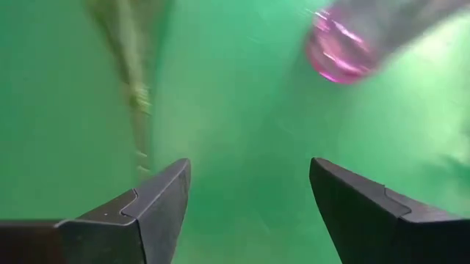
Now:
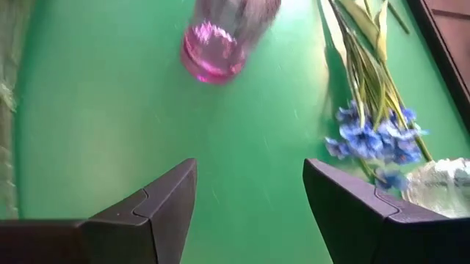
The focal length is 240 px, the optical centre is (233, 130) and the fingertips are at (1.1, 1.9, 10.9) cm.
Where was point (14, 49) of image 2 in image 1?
[150, 49]
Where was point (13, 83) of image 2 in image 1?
[149, 83]
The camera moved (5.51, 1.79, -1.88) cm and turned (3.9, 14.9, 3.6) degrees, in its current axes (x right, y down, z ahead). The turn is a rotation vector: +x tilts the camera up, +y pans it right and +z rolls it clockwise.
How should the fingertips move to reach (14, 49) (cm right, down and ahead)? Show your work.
Same point in image 1: (150, 49)
Lens distortion: small
Corrected for the turn = (150, 49) rotated by (-3.9, -14.9, -3.6) degrees = (69, 65)
Parallax in x = 69 − 14 = 55 px
Pixels from centre = 69 − 233 = -164 px
Depth = (focal length × move right − pixels from centre × move ahead) / parallax = (240 × 5.51 − (-164) × (-1.88)) / 55 = (1322.4 − 308.32) / 55 = 1014.08 / 55 = 18.4 cm
Right of the camera ≈ -17.1 cm
Down from the camera ≈ -6.3 cm
Offset = (right, down, depth) − fingertips = (-17.1, -6.3, 18.4) − (1.1, 1.9, 10.9) = (-18.2, -8.2, 7.5) cm
Between the fingers? no
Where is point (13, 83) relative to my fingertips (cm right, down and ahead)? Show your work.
Same point in image 1: (149, 83)
Lens distortion: small
Corrected for the turn = (149, 83) rotated by (-3.9, -14.9, -3.6) degrees = (69, 103)
Parallax in x = 69 − 13 = 56 px
Pixels from centre = 69 − 233 = -164 px
Depth = (focal length × move right − pixels from centre × move ahead) / parallax = (240 × 5.51 − (-164) × (-1.88)) / 56 = (1322.4 − 308.32) / 56 = 1014.08 / 56 = 18.1 cm
Right of the camera ≈ -16.9 cm
Down from the camera ≈ -3.6 cm
Offset = (right, down, depth) − fingertips = (-16.9, -3.6, 18.1) − (1.1, 1.9, 10.9) = (-18.0, -5.5, 7.2) cm
Between the fingers? no
